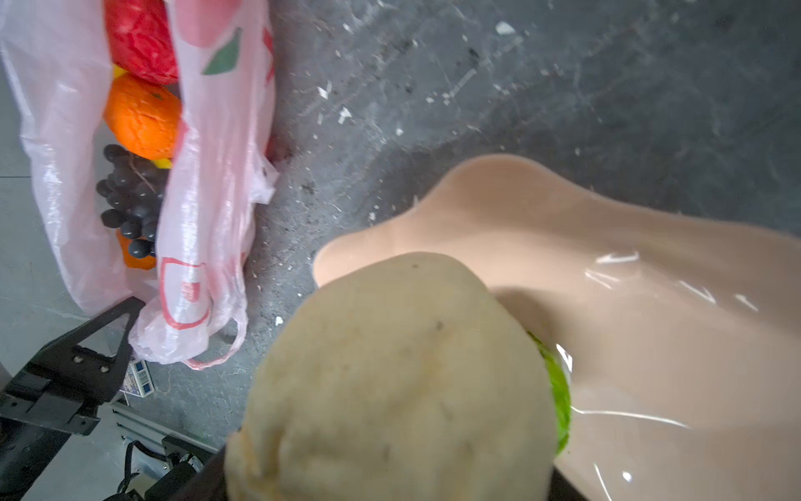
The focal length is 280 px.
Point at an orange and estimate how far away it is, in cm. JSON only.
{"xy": [143, 110], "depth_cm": 23.8}
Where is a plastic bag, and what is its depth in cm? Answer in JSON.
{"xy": [54, 46], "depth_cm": 19.4}
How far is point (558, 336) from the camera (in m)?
0.17
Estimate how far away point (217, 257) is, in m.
0.21
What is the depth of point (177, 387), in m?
0.43
